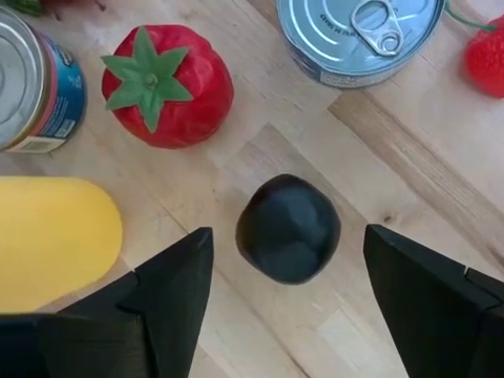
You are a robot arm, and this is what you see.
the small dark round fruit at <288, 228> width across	5 centimetres
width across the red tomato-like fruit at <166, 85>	6 centimetres
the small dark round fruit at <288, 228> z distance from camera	16 centimetres
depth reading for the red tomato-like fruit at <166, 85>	16 centimetres
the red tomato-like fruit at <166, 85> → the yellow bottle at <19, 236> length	9 centimetres
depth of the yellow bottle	14 centimetres
